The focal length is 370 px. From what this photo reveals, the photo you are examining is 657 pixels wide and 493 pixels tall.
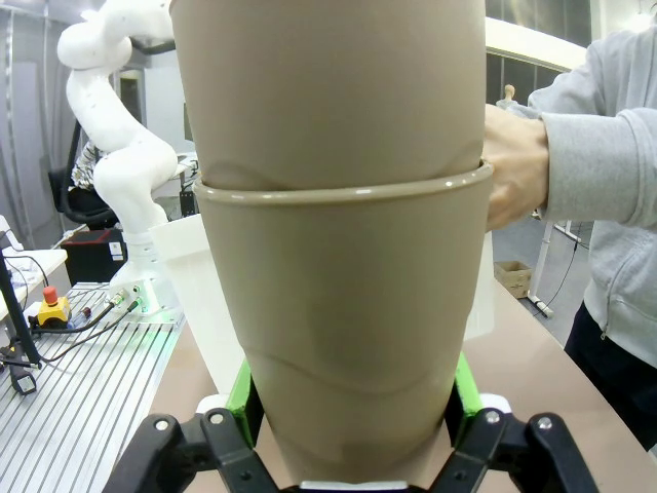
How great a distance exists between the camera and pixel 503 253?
318.9cm

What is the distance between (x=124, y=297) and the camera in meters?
0.81

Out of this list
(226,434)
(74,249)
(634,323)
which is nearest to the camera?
(226,434)

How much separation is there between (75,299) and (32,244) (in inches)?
126.45

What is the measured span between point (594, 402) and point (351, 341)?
512mm

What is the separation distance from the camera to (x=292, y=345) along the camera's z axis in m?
0.08

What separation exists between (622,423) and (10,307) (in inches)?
36.19

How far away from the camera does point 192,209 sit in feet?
7.91

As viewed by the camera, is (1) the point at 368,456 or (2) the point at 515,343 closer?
(1) the point at 368,456

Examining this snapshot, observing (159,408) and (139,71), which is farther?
(139,71)

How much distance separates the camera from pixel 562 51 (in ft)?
15.85

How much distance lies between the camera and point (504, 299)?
0.65 m

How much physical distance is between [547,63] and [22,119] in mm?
7550

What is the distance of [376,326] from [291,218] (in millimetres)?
28

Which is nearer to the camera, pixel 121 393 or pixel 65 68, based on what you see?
pixel 121 393

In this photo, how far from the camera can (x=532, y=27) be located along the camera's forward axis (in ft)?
15.55

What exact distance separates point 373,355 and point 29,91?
4346 mm

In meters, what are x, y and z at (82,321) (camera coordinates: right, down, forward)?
(-0.619, 0.153, 0.784)

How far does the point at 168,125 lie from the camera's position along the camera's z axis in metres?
4.59

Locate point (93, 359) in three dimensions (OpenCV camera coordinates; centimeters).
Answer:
(-50.7, 21.4, 67.2)

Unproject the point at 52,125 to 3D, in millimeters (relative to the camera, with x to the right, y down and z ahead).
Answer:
(-3128, -1537, 3187)

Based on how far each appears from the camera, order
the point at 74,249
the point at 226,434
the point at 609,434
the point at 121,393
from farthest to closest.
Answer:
the point at 74,249 > the point at 121,393 > the point at 609,434 > the point at 226,434

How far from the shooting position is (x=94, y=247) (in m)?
1.97
